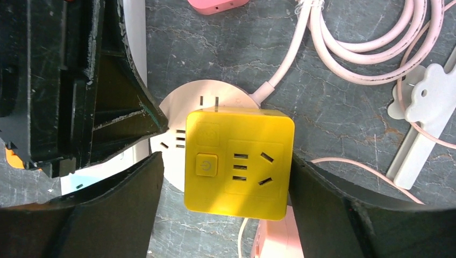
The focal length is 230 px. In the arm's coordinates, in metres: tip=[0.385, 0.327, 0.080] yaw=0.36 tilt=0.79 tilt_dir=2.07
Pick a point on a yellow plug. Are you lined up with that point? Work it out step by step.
Yellow plug: pixel (240, 138)
Where the gripper would land if lowered straight down: (224, 155)
Error right in the picture: about 0.012 m
Error up in the picture: about 0.015 m
Picture right, in the arm's axes = (cos(yaw), sin(yaw)) = (cos(0.36), sin(0.36)) = (0.936, 0.352)
Picture up, in the arm's axes = (-sin(yaw), cos(yaw)) = (-0.352, 0.936)
Move = error right * picture right + error up * picture up = 0.012 * (0.936, 0.352) + 0.015 * (-0.352, 0.936) = (0.006, 0.018) m
Target = tip + move = (0.385, 0.327) + (0.006, 0.018) = (0.391, 0.345) m
Length of the move = sqrt(0.006^2 + 0.018^2) = 0.019 m
Lined up (within 0.02 m)? 0.019 < 0.02, so yes
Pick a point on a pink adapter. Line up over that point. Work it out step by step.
Pink adapter: pixel (276, 242)
Where the gripper would land if lowered straight down: (224, 155)
Error right in the picture: about 0.036 m
Error up in the picture: about -0.064 m
Picture right, in the arm's axes = (cos(yaw), sin(yaw)) = (cos(0.36), sin(0.36)) = (0.936, 0.352)
Picture up, in the arm's axes = (-sin(yaw), cos(yaw)) = (-0.352, 0.936)
Move = error right * picture right + error up * picture up = 0.036 * (0.936, 0.352) + (-0.064) * (-0.352, 0.936) = (0.056, -0.047) m
Target = tip + move = (0.385, 0.327) + (0.056, -0.047) = (0.441, 0.280) m
Length of the move = sqrt(0.056^2 + (-0.047)^2) = 0.073 m
Lined up before moving (within 0.02 m)? 0.073 >= 0.02, so no
